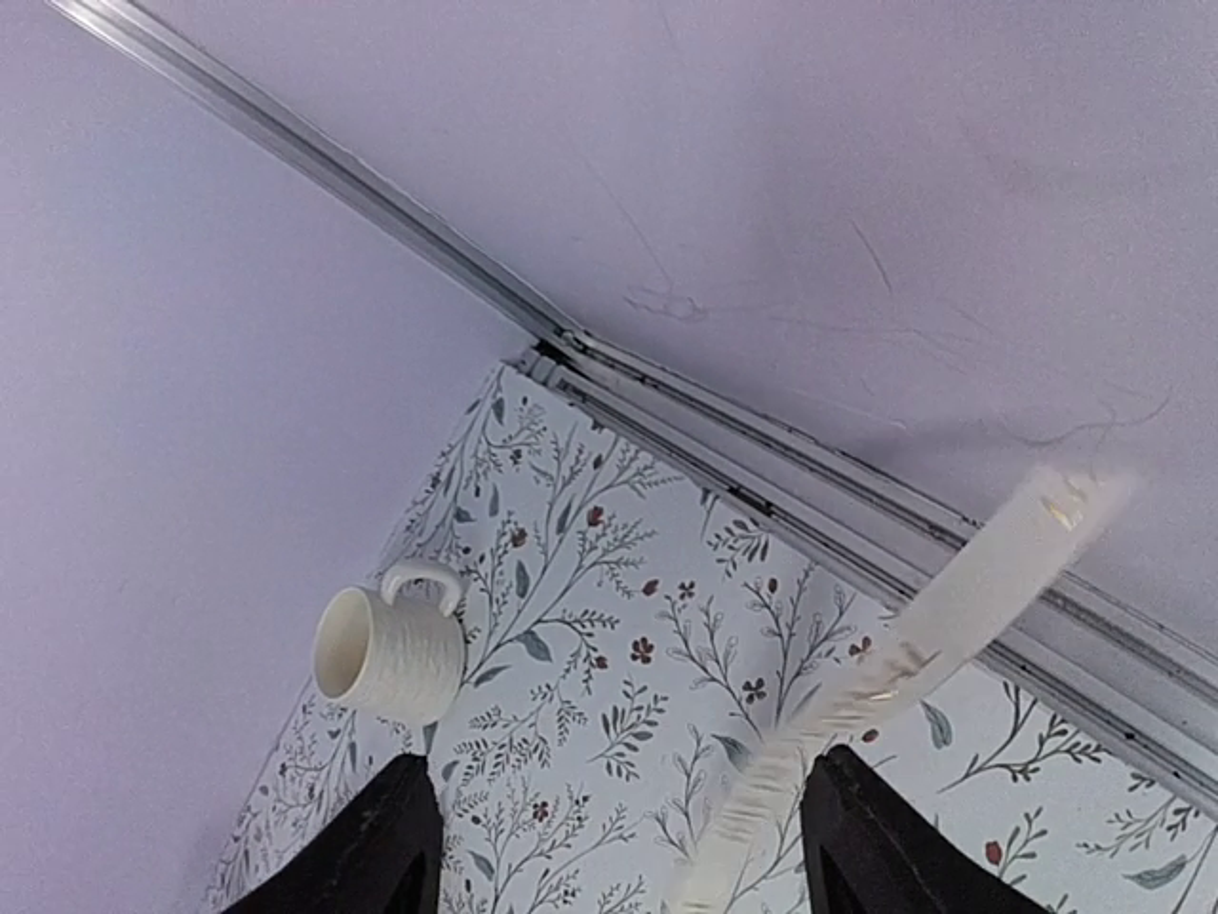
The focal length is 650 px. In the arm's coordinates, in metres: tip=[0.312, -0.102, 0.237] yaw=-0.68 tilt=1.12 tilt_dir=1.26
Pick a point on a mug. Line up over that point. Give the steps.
Mug: pixel (387, 657)
Going straight down, the gripper lands at: (926, 770)
Gap right in the image ~ -0.318 m
Gap up in the image ~ 0.096 m
Image right, in the arm's axes = (cos(yaw), sin(yaw)) = (cos(-0.68), sin(-0.68)) = (0.778, -0.629)
Image up, in the arm's axes = (-sin(yaw), cos(yaw)) = (0.629, 0.778)
Move = gap right * image right + gap up * image up = -0.318 * (0.778, -0.629) + 0.096 * (0.629, 0.778) = (-0.187, 0.275) m
Goal = tip + move = (0.312, -0.102) + (-0.187, 0.275) = (0.125, 0.173) m
Length of the move = sqrt((-0.187)**2 + 0.275**2) = 0.333 m
Lined up before moving (within 0.02 m)? 0.333 >= 0.02, so no
